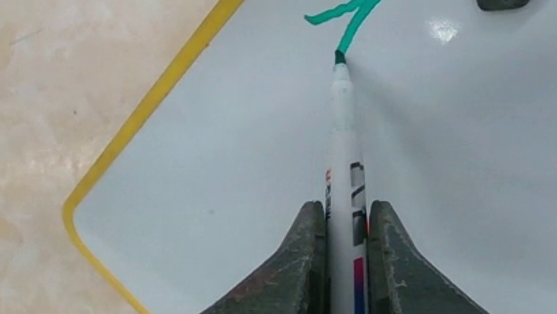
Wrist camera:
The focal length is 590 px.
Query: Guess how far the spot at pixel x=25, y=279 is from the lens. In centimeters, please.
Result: I'd estimate 34.9 cm.
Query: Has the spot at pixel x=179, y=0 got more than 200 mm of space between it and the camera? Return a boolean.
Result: true
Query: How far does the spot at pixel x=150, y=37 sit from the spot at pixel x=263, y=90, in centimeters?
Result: I'd say 16.8 cm.
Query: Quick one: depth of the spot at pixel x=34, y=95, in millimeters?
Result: Depth: 348 mm.
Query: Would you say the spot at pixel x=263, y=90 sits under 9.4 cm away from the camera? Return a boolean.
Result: false
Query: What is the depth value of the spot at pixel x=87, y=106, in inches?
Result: Around 13.8 in.
